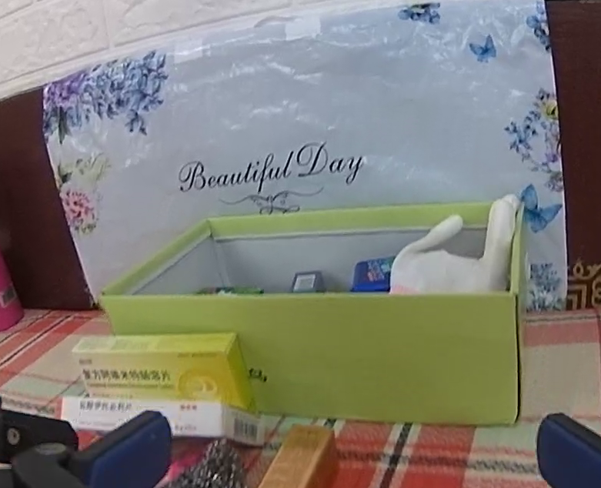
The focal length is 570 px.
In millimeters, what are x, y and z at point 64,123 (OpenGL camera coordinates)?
(-246, 126, -550)

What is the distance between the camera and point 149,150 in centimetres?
52.2

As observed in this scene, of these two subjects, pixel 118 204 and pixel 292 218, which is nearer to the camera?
pixel 292 218

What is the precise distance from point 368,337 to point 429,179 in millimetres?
171

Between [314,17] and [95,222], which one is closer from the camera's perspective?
[314,17]

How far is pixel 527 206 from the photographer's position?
418 mm

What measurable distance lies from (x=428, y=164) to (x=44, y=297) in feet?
1.602

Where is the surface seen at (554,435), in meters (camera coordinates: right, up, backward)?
(0.055, -0.042, -0.111)

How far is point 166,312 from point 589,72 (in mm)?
345

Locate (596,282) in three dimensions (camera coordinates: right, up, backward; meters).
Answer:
(0.239, -0.029, -0.418)

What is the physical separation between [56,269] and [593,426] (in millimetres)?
574

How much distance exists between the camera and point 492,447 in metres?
0.299

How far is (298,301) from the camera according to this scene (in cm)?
32.6

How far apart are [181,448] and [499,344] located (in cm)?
18.4

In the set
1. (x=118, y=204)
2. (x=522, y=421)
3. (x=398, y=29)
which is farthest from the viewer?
(x=118, y=204)

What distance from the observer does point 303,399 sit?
0.357 m

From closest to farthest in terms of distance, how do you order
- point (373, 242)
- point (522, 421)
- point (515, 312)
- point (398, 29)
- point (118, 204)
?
point (515, 312)
point (522, 421)
point (398, 29)
point (373, 242)
point (118, 204)

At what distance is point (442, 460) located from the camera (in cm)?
29.9

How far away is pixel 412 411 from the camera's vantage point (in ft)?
1.086

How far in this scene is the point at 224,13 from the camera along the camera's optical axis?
0.479m

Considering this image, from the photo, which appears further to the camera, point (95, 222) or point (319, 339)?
point (95, 222)

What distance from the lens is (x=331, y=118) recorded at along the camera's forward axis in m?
0.453

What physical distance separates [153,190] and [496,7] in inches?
13.62
